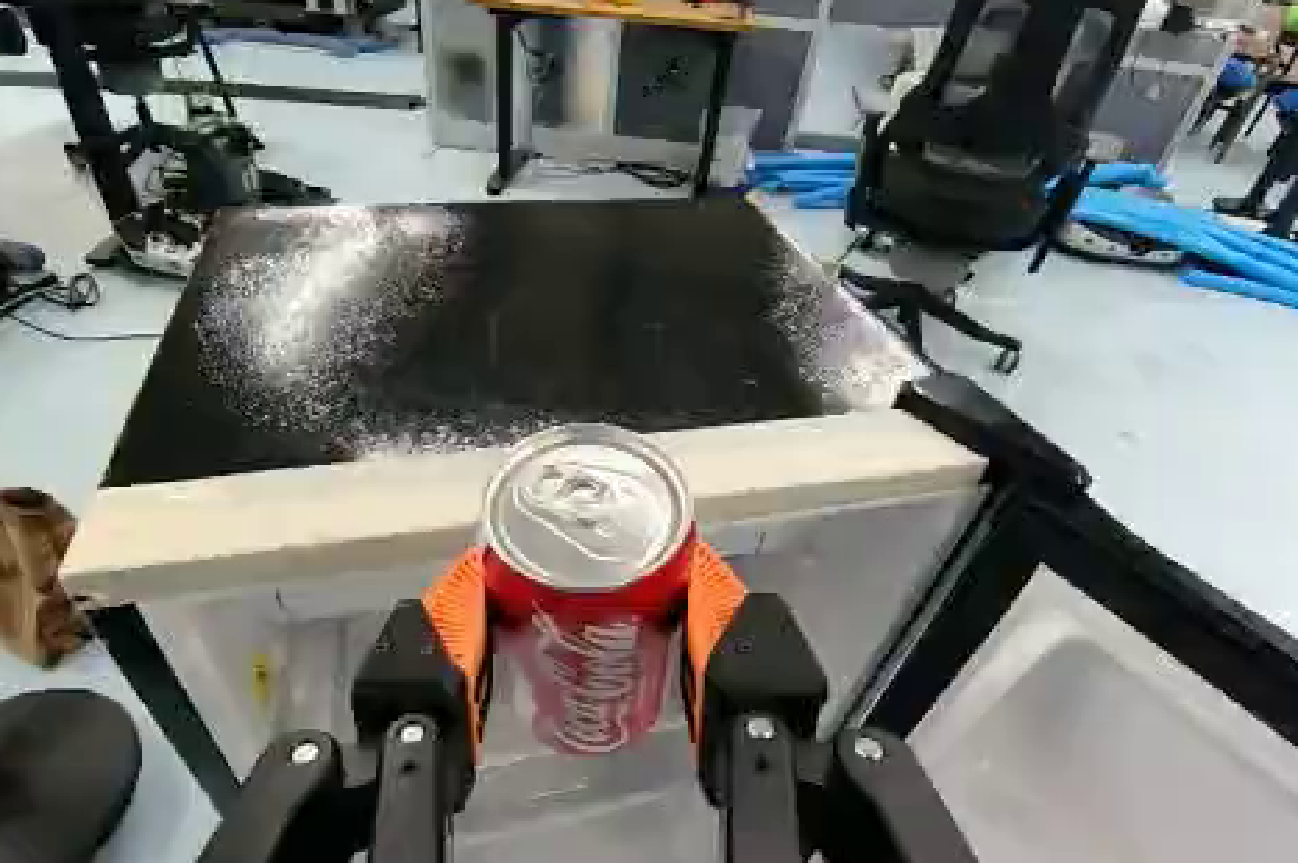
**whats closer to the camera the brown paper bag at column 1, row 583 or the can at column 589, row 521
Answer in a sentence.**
Of the brown paper bag at column 1, row 583 and the can at column 589, row 521, the camera is closer to the can.

